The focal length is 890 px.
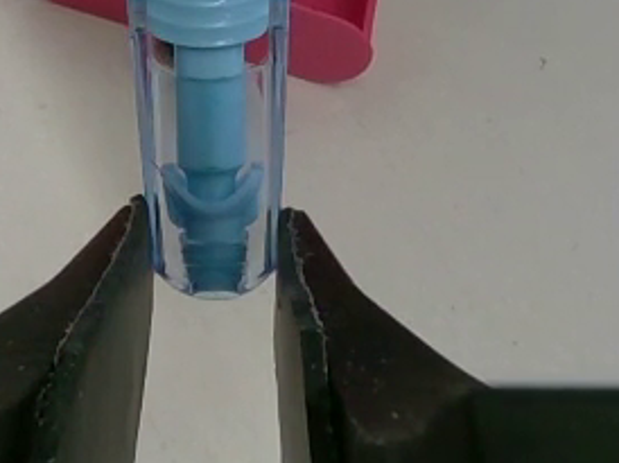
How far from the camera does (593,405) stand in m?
0.036

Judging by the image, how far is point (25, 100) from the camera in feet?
1.311

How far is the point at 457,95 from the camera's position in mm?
489

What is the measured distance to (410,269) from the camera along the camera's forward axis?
421 millimetres

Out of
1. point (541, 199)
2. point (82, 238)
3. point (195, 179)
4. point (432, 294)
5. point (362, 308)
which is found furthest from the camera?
point (541, 199)

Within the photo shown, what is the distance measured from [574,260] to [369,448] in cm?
43.1

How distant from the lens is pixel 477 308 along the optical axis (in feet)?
1.386

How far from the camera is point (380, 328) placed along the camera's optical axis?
97 mm

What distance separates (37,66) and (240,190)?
1.002 feet

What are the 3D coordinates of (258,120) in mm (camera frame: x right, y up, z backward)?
(-8, 18, -141)

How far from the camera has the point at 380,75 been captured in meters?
0.478

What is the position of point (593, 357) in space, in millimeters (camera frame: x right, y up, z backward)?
(131, -58, -430)

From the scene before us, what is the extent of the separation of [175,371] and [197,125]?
240 mm

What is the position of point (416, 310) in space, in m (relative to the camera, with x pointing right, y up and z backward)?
(0.048, -0.035, -0.412)

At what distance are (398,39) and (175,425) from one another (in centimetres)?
25.6

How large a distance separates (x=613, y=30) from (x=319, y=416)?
1.791ft

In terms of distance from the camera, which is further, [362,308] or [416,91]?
[416,91]

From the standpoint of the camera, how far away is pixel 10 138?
387 millimetres

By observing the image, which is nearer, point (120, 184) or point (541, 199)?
point (120, 184)

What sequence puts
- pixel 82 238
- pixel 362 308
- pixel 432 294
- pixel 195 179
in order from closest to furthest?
pixel 362 308 → pixel 195 179 → pixel 82 238 → pixel 432 294

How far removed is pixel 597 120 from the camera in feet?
1.684

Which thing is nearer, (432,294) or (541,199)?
(432,294)

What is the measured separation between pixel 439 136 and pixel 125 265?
1.213 ft
